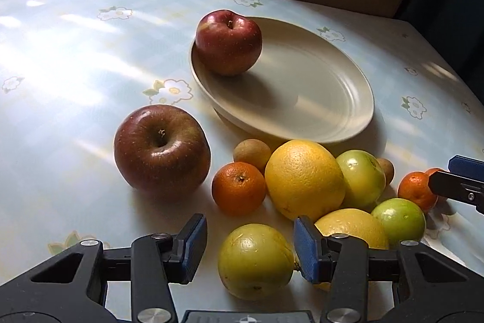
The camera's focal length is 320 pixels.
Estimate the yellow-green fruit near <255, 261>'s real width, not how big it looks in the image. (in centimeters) That'd be about 4.5cm.
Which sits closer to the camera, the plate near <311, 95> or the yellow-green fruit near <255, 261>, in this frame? The nearer one is the yellow-green fruit.
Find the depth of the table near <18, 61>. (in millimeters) 273mm or so.
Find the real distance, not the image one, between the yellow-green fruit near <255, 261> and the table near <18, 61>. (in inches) Somewhere around 12.3in.
